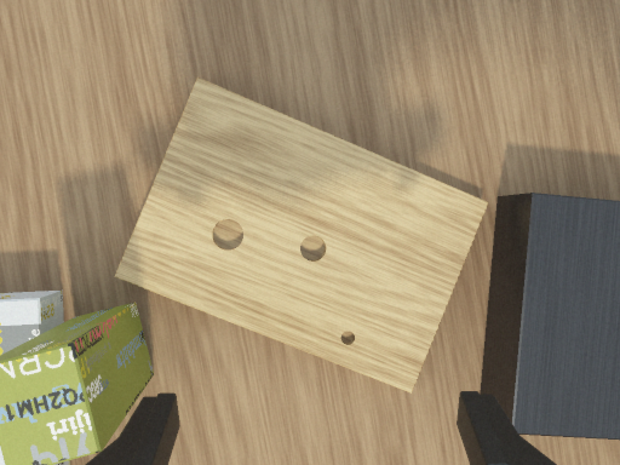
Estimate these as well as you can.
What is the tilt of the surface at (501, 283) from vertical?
0 deg
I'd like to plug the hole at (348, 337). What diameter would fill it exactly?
0.3 in
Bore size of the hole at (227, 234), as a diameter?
0.6 in
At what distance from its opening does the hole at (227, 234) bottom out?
0.3 in
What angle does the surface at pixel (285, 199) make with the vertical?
90 deg
